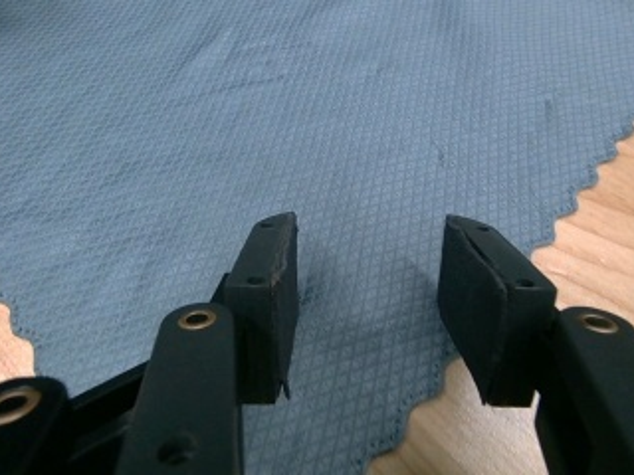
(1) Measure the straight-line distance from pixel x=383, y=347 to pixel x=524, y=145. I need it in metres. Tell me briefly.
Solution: About 0.081 m.
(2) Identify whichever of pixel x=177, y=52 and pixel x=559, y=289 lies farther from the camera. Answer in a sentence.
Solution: Pixel x=177, y=52 is further.
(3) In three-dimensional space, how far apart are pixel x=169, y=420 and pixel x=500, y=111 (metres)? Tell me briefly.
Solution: Just about 0.137 m.
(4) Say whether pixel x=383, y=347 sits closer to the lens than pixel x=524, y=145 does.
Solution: Yes
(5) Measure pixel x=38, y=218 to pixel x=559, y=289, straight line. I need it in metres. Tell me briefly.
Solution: Around 0.144 m.
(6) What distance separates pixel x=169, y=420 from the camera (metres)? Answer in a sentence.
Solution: It's about 0.049 m away.
